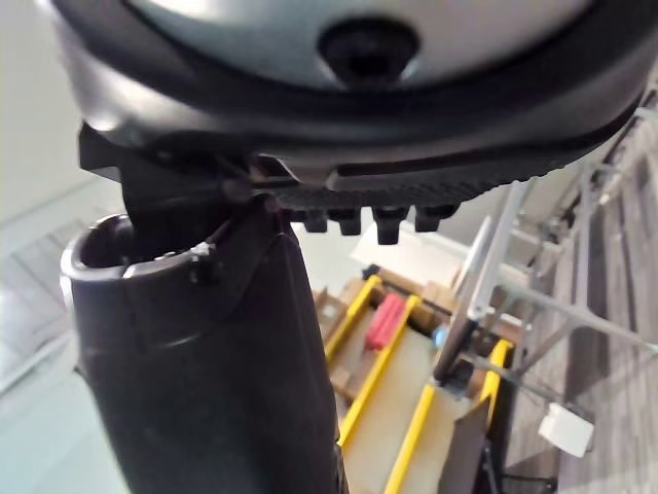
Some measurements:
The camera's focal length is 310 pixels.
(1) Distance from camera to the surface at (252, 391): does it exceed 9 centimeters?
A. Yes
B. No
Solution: B
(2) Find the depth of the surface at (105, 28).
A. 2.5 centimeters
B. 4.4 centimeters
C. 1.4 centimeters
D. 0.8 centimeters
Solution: B
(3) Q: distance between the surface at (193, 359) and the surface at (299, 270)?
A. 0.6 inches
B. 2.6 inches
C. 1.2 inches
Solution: C
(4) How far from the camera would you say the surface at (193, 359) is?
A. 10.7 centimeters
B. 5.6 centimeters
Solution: B
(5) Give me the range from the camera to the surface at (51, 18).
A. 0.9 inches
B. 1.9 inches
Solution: B
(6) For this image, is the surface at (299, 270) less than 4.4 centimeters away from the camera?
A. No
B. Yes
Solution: A
